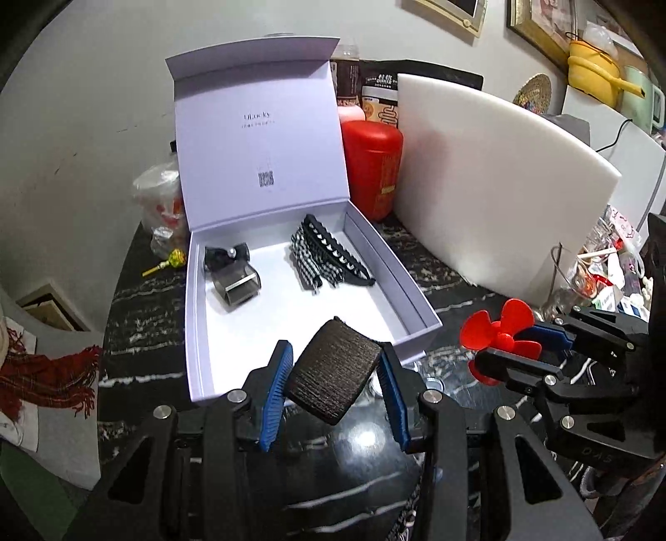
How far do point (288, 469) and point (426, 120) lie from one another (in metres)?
0.419

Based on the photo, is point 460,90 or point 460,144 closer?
point 460,90

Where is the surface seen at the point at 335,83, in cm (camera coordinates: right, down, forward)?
(0.6, -32.0, 32.1)

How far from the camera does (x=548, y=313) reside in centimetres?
25.4

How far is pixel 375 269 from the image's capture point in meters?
0.316

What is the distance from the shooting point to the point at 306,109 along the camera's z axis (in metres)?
0.288

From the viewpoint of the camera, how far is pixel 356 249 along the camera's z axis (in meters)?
0.357

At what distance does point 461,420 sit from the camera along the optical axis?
63 millimetres

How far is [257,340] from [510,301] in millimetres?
233

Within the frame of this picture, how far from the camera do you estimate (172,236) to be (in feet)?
1.001

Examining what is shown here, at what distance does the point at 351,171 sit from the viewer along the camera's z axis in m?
0.342

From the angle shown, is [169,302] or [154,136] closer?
[169,302]

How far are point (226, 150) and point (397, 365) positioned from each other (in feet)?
1.024

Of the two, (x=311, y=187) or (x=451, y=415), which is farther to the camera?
(x=311, y=187)

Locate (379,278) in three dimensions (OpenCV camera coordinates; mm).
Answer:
(59, -4, 310)

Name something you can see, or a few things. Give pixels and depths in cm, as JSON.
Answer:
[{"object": "large white board", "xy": [495, 199], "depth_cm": 25.0}, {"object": "dark textured rounded case", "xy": [333, 372], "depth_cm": 8.7}, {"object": "red canister", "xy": [372, 167], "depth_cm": 32.8}, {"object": "table", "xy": [141, 300], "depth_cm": 28.4}, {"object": "open white box", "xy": [410, 291], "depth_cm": 25.5}]

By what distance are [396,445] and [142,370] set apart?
27.9cm

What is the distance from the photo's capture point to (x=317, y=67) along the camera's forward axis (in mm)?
271
